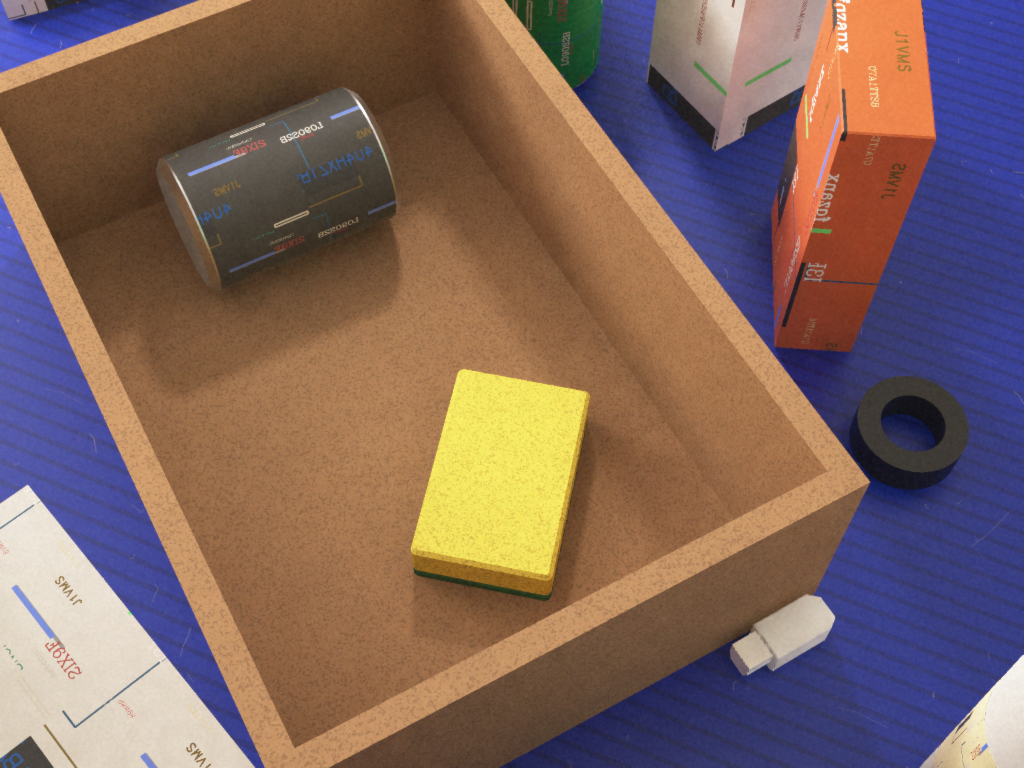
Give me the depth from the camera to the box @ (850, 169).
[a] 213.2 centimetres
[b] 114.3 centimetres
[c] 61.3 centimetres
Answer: [c]
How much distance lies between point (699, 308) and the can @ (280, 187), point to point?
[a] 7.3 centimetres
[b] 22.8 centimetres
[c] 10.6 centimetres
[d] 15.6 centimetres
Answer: [b]
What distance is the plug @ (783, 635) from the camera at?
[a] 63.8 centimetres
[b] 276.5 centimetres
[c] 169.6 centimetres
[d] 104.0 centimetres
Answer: [a]
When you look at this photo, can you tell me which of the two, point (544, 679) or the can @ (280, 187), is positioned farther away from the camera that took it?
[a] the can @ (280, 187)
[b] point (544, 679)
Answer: [a]
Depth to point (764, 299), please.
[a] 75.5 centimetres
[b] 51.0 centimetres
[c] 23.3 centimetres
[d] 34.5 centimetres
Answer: [a]
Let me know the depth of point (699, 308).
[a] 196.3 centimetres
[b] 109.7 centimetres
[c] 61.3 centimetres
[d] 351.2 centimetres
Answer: [c]
